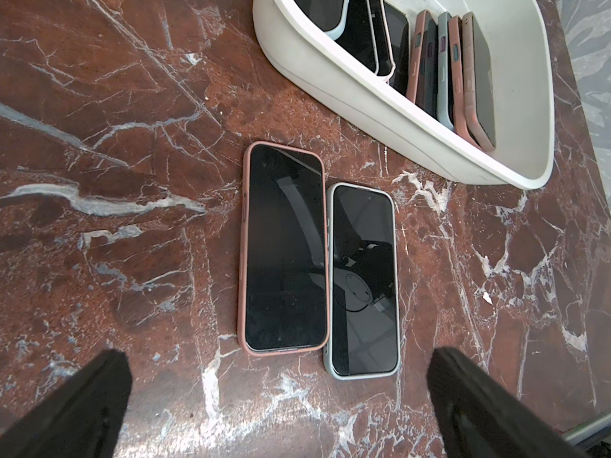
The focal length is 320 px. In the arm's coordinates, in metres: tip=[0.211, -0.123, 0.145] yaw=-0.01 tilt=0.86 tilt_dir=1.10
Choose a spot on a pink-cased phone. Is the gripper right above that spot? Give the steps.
Pink-cased phone: at (247, 157)
Going straight down, the gripper lands at: (184, 319)
Gap right in the image ~ 0.037 m
Gap up in the image ~ 0.110 m
Image right, in the arm's axes = (cos(yaw), sin(yaw)) = (cos(-0.01), sin(-0.01)) = (1.000, -0.010)
Image up, in the arm's axes = (-sin(yaw), cos(yaw)) = (0.010, 1.000)
Move = gap right * image right + gap up * image up = 0.037 * (1.000, -0.010) + 0.110 * (0.010, 1.000) = (0.038, 0.110) m
Goal = tip + move = (0.211, -0.123) + (0.038, 0.110) = (0.249, -0.013) m
Length of the move = sqrt(0.038**2 + 0.110**2) = 0.116 m
Lined up (within 0.02 m)? 0.116 >= 0.02, so no
